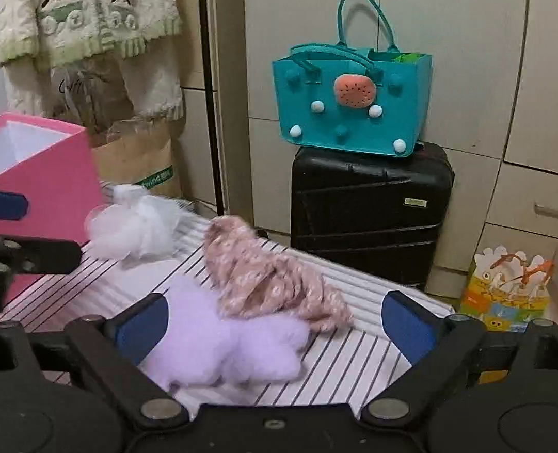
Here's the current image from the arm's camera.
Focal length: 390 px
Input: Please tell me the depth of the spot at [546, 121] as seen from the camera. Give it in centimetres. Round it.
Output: 73 centimetres
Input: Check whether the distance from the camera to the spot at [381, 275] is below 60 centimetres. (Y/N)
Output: N
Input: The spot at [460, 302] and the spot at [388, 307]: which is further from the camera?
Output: The spot at [460, 302]
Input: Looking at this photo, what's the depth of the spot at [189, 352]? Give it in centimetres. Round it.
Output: 22 centimetres
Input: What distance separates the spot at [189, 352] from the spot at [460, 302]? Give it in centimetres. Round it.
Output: 95 centimetres
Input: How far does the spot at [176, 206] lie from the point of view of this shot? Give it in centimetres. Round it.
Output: 34 centimetres
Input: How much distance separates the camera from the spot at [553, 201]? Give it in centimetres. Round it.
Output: 82 centimetres
